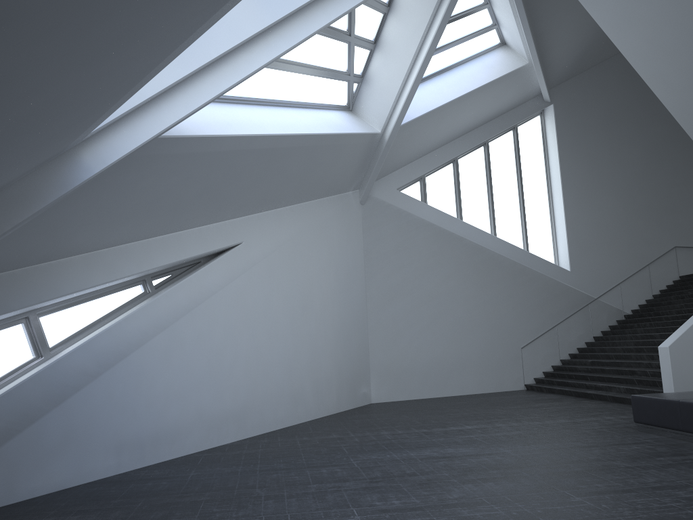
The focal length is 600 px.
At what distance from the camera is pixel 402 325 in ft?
56.3

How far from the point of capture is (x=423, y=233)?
17.9m

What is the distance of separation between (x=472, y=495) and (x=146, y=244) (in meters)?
6.18

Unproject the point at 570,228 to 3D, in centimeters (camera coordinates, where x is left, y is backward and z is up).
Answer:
(-758, -2029, 106)

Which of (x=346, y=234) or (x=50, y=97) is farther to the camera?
(x=346, y=234)

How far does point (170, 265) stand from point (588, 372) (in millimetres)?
12454

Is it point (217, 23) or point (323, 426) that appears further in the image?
point (323, 426)

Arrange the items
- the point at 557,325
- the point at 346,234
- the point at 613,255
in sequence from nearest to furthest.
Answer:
the point at 346,234
the point at 557,325
the point at 613,255

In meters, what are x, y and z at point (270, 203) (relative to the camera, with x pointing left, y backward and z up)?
(1.60, -12.61, 1.19)

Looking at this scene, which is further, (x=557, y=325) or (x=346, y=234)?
(x=557, y=325)

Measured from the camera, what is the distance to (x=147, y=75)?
15.9ft

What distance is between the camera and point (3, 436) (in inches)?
263

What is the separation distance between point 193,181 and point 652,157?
753 inches

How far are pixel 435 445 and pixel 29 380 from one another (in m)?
5.67

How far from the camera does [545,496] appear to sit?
5.90 metres

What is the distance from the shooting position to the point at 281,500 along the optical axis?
6261mm

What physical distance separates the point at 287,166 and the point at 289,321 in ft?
10.7

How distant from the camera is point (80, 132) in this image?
5785 millimetres

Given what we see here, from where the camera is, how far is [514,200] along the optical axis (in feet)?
66.6

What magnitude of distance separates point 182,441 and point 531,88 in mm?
15981

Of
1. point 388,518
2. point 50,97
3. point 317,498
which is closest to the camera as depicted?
point 50,97

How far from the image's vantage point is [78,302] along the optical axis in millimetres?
8718

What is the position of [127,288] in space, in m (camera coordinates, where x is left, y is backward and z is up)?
(3.50, -9.58, -0.45)
